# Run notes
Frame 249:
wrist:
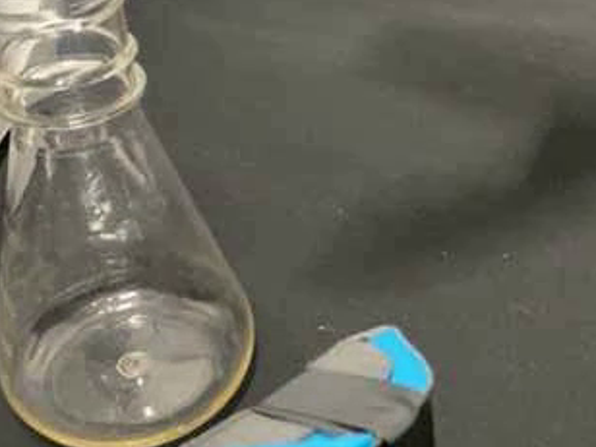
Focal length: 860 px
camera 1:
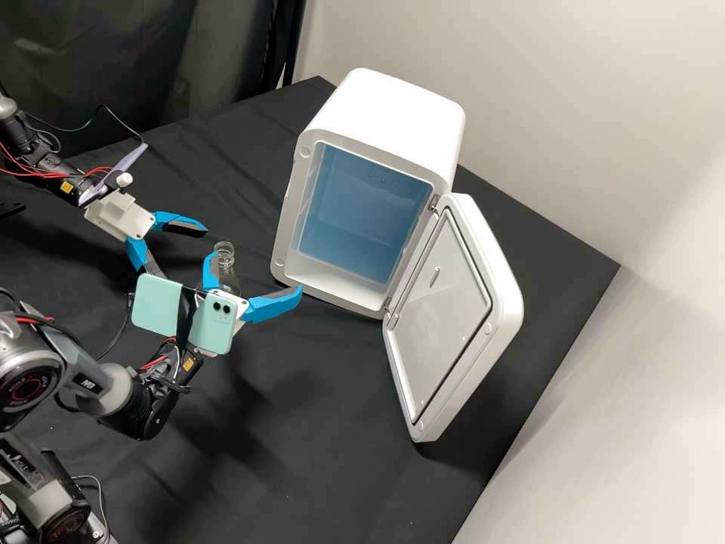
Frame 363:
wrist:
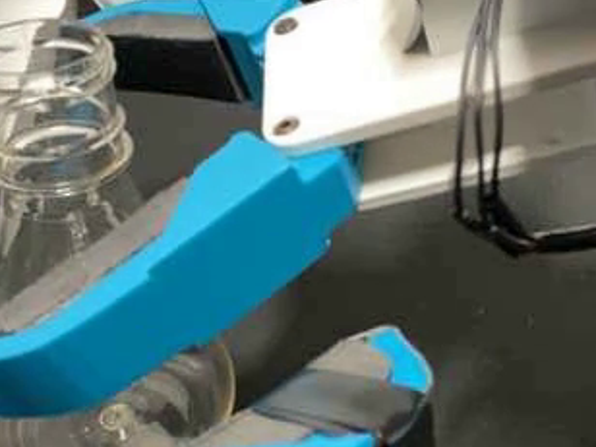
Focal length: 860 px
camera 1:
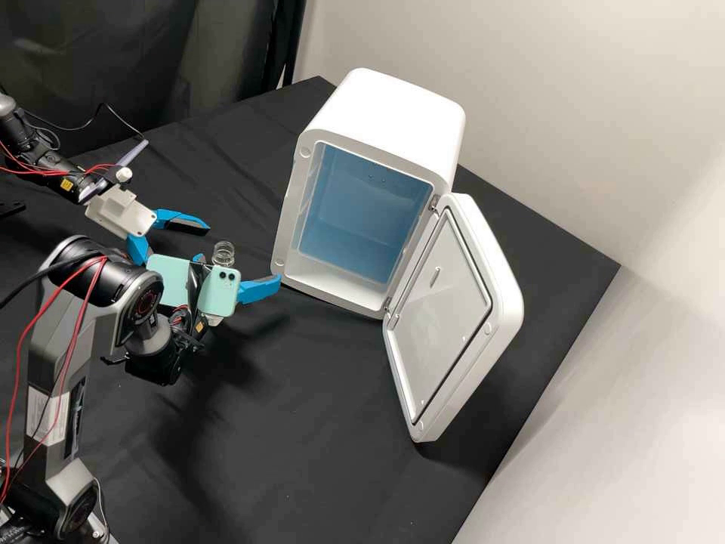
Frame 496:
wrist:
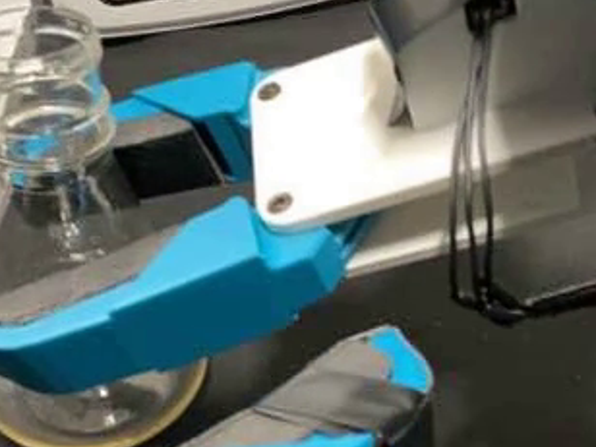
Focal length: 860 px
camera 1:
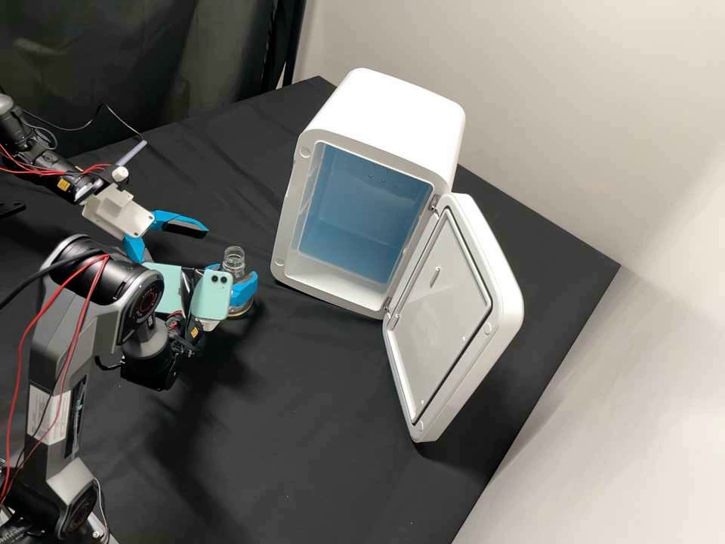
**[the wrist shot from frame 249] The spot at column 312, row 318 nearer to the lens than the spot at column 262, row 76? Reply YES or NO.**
YES

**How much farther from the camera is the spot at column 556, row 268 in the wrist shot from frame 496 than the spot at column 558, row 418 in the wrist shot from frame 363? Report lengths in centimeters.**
8.0 centimetres

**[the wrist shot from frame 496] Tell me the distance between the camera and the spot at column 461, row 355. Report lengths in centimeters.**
32.3 centimetres

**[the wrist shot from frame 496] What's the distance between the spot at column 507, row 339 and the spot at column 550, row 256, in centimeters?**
6.1 centimetres

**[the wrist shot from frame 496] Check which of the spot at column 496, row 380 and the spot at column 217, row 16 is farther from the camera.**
the spot at column 217, row 16

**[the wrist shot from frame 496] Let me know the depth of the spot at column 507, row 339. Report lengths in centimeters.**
33.0 centimetres

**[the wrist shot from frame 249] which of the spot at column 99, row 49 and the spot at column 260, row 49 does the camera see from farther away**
the spot at column 260, row 49

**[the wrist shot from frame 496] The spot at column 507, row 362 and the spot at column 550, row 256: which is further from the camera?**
the spot at column 550, row 256

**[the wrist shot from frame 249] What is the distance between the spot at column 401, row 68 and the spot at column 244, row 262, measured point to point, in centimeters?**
17.1 centimetres

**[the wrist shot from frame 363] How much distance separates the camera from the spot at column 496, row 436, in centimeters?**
28.1 centimetres

